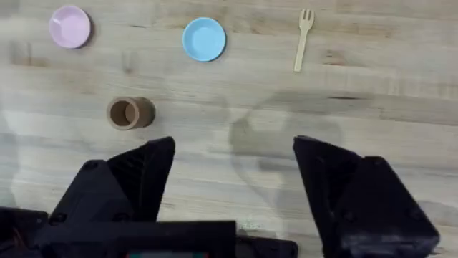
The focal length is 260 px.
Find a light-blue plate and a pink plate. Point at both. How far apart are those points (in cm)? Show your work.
Light-blue plate: at (204, 35), depth ≈ 48.2 cm
Pink plate: at (69, 21), depth ≈ 49.6 cm
Difference in the image plane ≈ 26.0 cm
Depth difference = 49.6 - 48.2 = 1.4 cm
Total distance = √(difference in the image plane² + depth difference²) = √(26.0² + 1.4²) = 26.0 cm
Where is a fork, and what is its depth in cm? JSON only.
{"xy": [308, 13], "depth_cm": 47.0}
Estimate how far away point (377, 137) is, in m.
0.477
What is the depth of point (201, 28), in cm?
48.1
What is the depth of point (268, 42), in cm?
48.0
